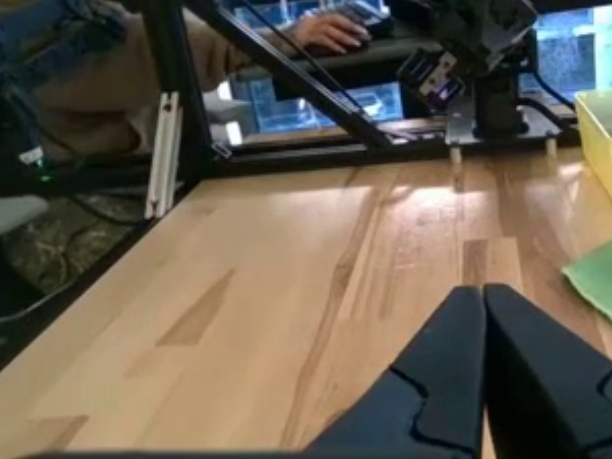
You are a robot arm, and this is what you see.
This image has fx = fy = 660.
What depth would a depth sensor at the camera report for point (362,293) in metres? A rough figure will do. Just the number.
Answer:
0.49
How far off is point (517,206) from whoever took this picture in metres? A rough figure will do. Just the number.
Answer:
0.58
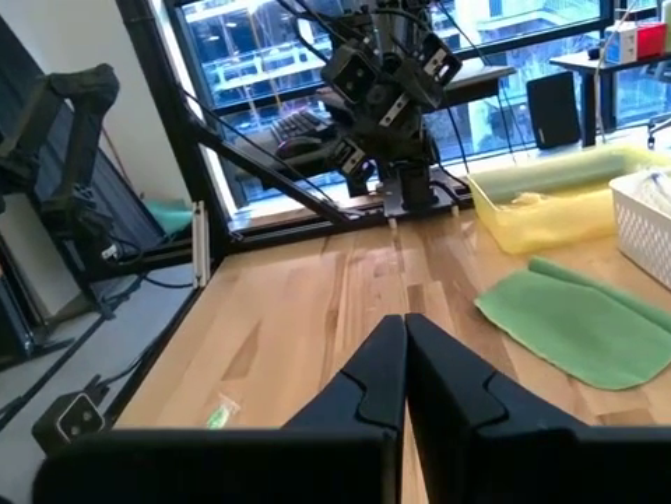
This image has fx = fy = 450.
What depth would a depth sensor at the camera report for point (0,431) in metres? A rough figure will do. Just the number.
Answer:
1.94
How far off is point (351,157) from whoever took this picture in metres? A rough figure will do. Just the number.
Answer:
0.53
